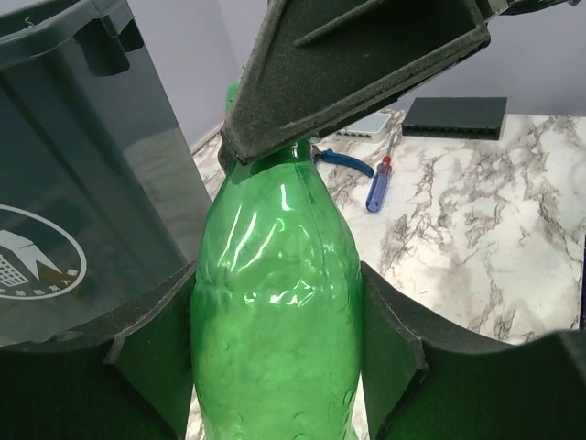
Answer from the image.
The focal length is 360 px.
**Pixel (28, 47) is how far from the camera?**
Approx. 21.5cm

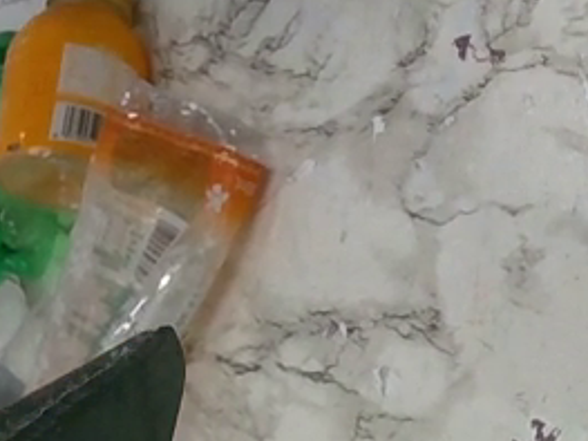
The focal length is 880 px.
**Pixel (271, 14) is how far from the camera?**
Approx. 39.3cm

